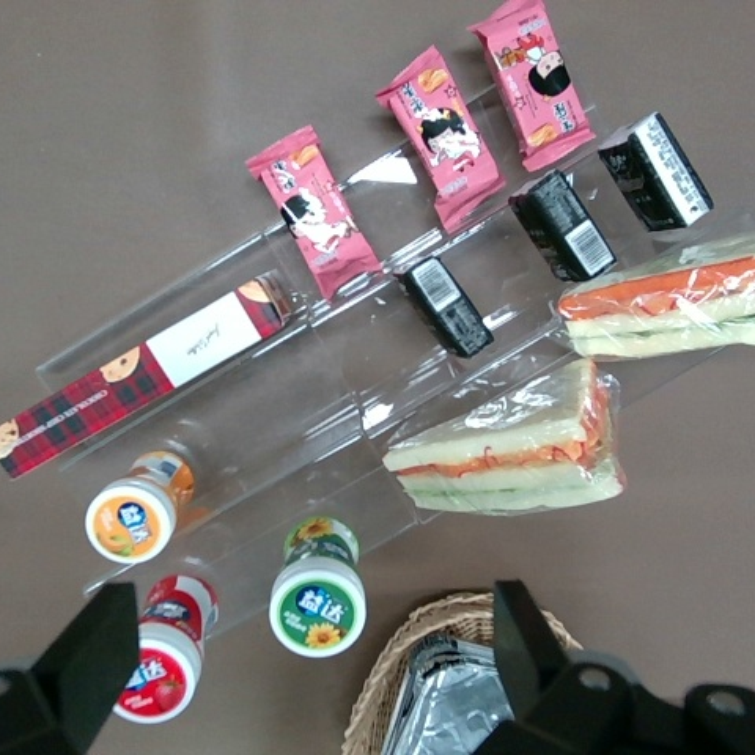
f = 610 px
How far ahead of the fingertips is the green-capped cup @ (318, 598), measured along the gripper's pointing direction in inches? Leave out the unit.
6.8

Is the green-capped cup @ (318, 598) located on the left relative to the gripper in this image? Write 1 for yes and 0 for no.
1

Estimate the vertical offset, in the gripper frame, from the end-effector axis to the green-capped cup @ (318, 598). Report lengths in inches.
3.7 down

